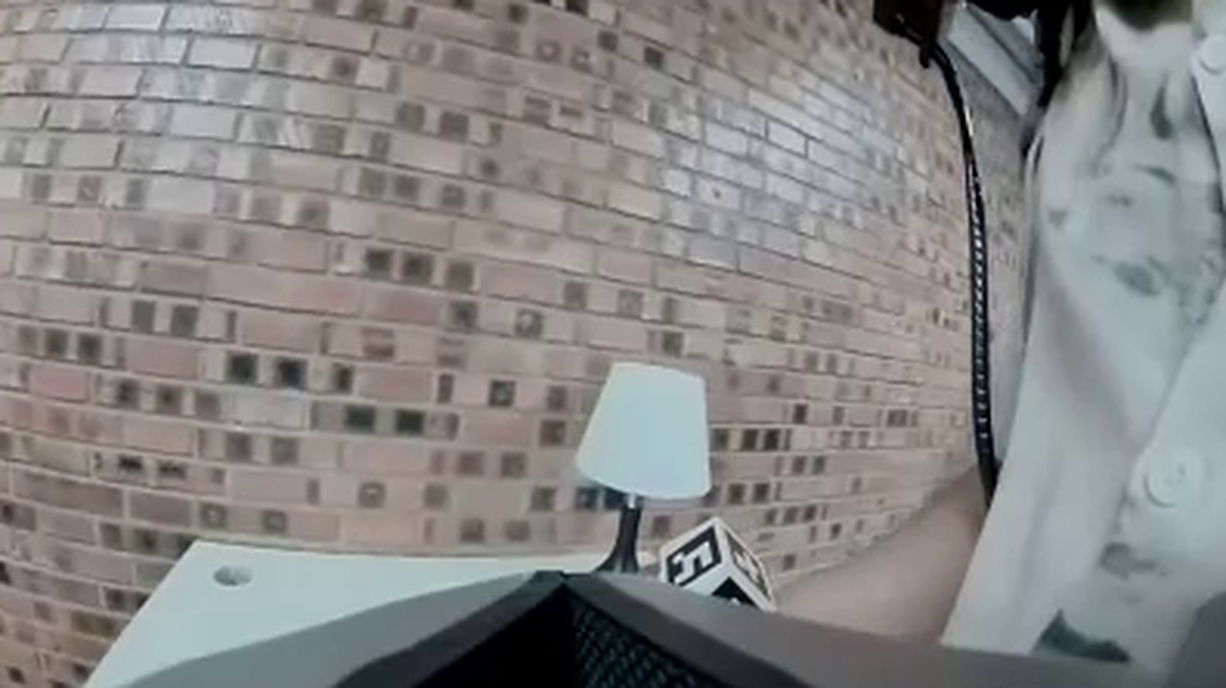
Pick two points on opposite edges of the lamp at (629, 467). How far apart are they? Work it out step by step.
True span ≈ 20.6 cm
Edges: (577, 467), (710, 467)
Span in the image = 710 − 577 = 133 px
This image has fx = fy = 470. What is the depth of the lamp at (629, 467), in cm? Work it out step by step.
Depth = focal length × true span ÷ span in the image = 470 × 20.6 ÷ 133 = 72.8 cm
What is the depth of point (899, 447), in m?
1.12
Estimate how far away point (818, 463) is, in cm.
101.4
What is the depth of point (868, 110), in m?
1.02
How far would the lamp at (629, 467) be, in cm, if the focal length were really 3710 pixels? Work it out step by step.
Depth = focal length × true span ÷ span in the image = 3710 × 20.6 ÷ 133 = 574.6 cm
